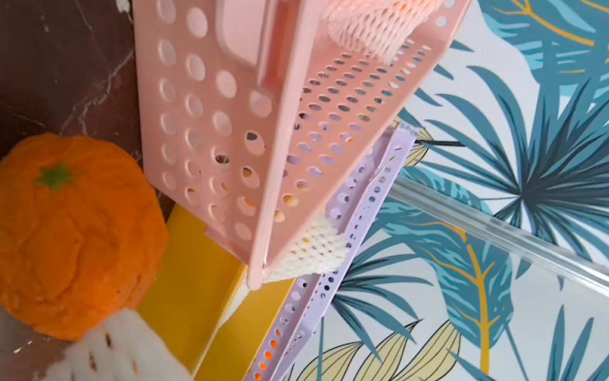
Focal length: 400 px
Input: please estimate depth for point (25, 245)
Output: Roughly 97 mm
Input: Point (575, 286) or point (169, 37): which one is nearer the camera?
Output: Point (169, 37)
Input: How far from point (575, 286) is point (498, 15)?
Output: Roughly 530 mm
